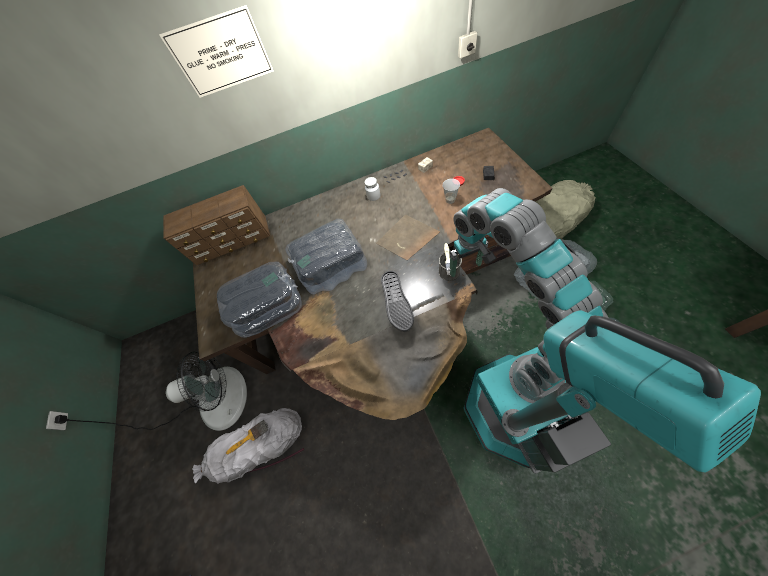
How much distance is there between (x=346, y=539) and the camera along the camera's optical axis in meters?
1.356

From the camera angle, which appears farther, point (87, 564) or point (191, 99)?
point (87, 564)

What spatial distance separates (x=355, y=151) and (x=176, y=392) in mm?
1484

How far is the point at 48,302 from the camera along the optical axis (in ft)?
5.298

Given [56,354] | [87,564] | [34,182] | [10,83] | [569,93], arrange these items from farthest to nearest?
[569,93] > [56,354] > [87,564] > [34,182] > [10,83]

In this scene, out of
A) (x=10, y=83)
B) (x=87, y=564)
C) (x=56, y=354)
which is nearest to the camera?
(x=10, y=83)

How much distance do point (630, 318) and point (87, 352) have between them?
122.34 inches

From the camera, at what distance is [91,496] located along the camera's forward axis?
150.1cm

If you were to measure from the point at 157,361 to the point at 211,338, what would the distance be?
0.970 meters

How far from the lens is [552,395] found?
66.9cm

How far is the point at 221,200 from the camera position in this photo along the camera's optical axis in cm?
142.0

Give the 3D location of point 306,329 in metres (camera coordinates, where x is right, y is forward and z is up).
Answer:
(-0.326, 1.271, -0.174)

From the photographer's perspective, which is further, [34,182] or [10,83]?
[34,182]

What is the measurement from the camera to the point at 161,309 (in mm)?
1966

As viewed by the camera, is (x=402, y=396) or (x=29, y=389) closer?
(x=402, y=396)

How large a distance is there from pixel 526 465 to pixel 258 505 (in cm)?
126.9

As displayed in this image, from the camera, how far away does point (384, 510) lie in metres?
1.388

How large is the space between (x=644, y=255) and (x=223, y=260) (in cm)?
239.7

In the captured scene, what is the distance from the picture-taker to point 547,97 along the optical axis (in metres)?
1.773

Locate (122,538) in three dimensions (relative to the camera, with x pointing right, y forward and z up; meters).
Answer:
(-1.282, 1.482, -1.228)

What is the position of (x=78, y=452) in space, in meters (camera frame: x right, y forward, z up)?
(-1.541, 1.525, -0.830)

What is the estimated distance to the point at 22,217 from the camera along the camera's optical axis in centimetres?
125.5

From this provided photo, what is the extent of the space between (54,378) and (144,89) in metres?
1.522
